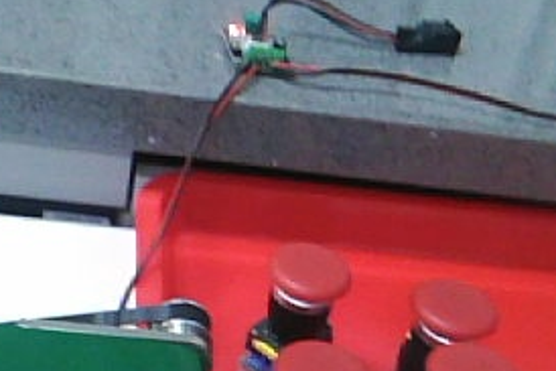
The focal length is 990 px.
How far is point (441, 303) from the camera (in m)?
0.441
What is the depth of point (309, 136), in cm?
54.0
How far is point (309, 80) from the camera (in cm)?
55.6
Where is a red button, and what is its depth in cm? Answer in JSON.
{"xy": [455, 309], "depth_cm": 43.8}
